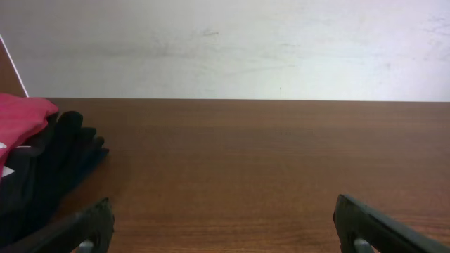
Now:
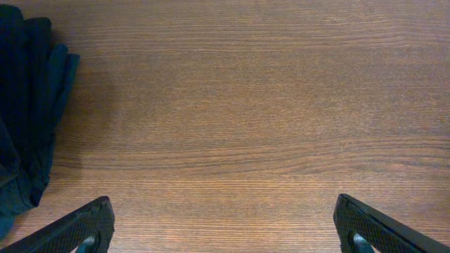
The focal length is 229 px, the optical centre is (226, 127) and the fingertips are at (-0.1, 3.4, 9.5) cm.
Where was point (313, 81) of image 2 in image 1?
[298, 175]
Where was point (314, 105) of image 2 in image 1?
[302, 190]
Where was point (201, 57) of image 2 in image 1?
[206, 157]
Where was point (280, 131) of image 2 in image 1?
[275, 208]
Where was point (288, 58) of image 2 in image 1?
[275, 160]
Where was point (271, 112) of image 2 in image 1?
[265, 194]
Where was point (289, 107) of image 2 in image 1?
[280, 191]
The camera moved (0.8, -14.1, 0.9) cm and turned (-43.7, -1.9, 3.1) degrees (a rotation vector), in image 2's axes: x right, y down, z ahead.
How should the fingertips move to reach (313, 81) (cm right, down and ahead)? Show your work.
In image 1: (298, 175)
Lens distortion: small
Without the rotation = (298, 175) rotated by (43.7, 1.9, -3.1) degrees = (317, -21)
Parallax in y = -21 - 81 = -102 px
Pixels from centre = -21 - 127 = -148 px
Depth = (focal length × move down - pixels from centre × move ahead) / parallax = (229 × (-14.1) - (-148) × 0.9) / (-102) = (-3228.9 - (-133.2)) / (-102) = -3095.7 / (-102) = 30.3 cm
Right of the camera ≈ 11.7 cm
Down from the camera ≈ -6.1 cm
From the fingertips = (right, down, depth) - fingertips = (11.7, -6.1, 30.3) - (-0.1, 3.4, 9.5) = (11.8, -9.5, 20.8) cm
Is that point where the fingertips would close? no
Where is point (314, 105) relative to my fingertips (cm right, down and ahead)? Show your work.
In image 1: (302, 190)
Lens distortion: small
Without the rotation = (302, 190) rotated by (43.7, 1.9, -3.1) degrees = (318, -2)
Parallax in y = -2 - 105 = -107 px
Pixels from centre = -2 - 127 = -129 px
Depth = (focal length × move down - pixels from centre × move ahead) / parallax = (229 × (-14.1) - (-129) × 0.9) / (-107) = (-3228.9 - (-116.1)) / (-107) = -3112.8 / (-107) = 29.1 cm
Right of the camera = (x - centre x) × depth / focal length = (314 - 226) × 29.1 / 229 = 11.2 cm
Down from the camera = (y - centre y) × depth / focal length = (105 - 127) × 29.1 / 229 = -2.8 cm
From the fingertips = (right, down, depth) - fingertips = (11.2, -2.8, 29.1) - (-0.1, 3.4, 9.5) = (11.3, -6.2, 19.6) cm
Is that point where the fingertips would close? no
